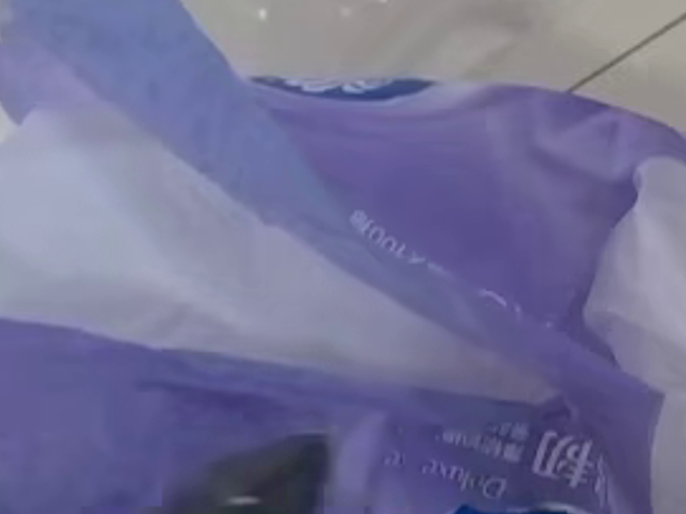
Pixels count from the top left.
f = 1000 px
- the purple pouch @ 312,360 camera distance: 13 cm
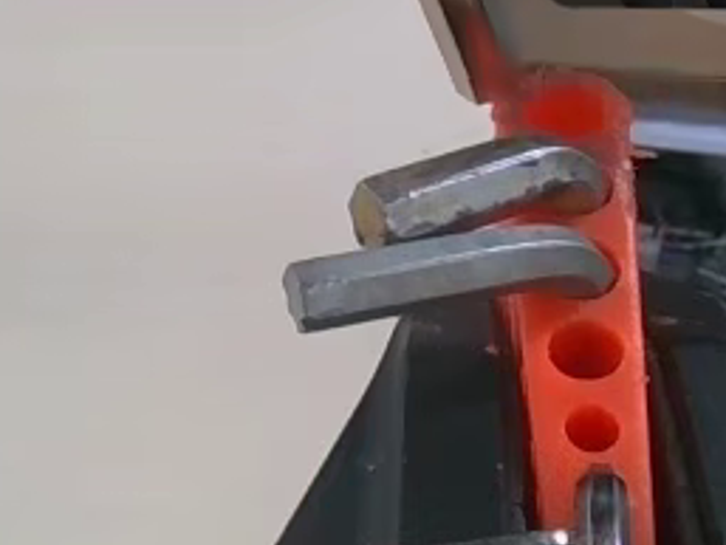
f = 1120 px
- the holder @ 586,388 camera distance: 7 cm
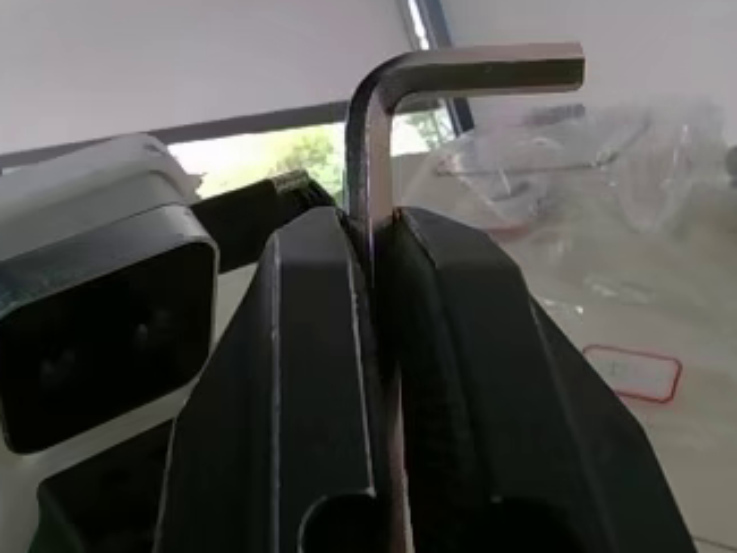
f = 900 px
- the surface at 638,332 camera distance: 50 cm
